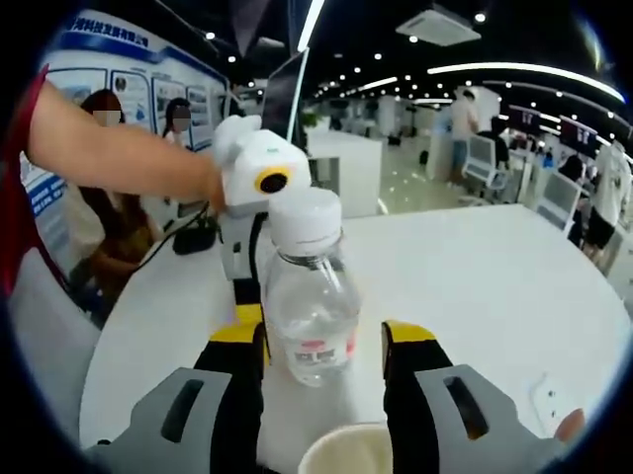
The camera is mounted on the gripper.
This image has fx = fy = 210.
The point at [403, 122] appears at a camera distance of 13 feet.
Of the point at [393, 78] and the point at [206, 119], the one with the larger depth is the point at [393, 78].
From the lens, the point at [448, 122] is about 8 feet away.
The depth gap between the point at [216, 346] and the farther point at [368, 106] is 13 feet.
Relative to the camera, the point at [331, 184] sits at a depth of 6 feet.
